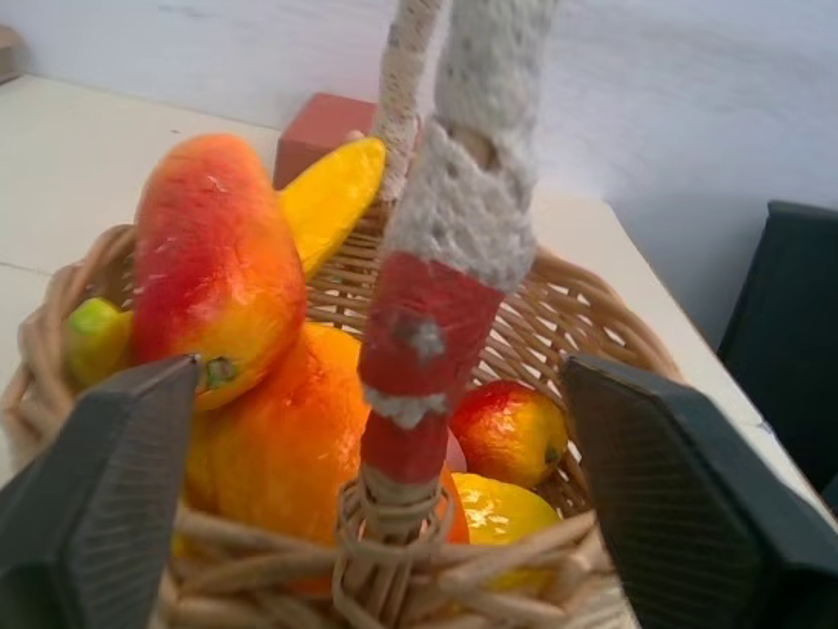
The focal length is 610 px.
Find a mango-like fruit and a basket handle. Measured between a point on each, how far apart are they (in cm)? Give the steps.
Mango-like fruit: at (220, 296), depth ≈ 15.1 cm
Basket handle: at (458, 247), depth ≈ 6.9 cm
Gap across the image ≈ 4.4 cm
Depth gap = 15.1 − 6.9 = 8.2 cm
Distance = √(gap across the image² + depth gap²) = √(4.4² + 8.2²) = 9.3 cm
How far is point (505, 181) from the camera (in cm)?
6.7
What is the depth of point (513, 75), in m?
0.065
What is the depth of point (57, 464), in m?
0.064
